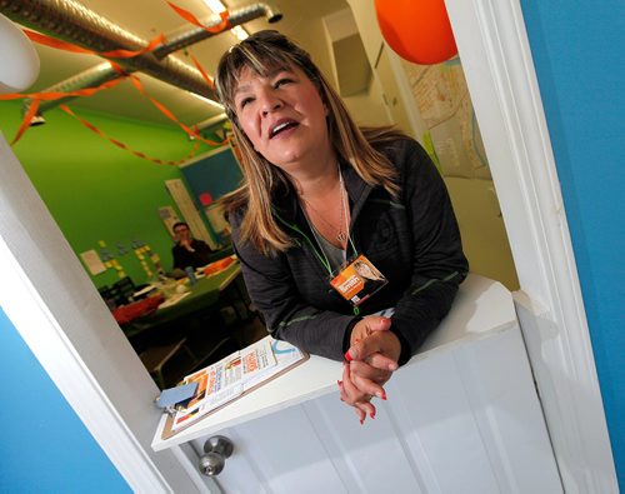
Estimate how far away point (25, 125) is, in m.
1.525
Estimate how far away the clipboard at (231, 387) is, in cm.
72.3
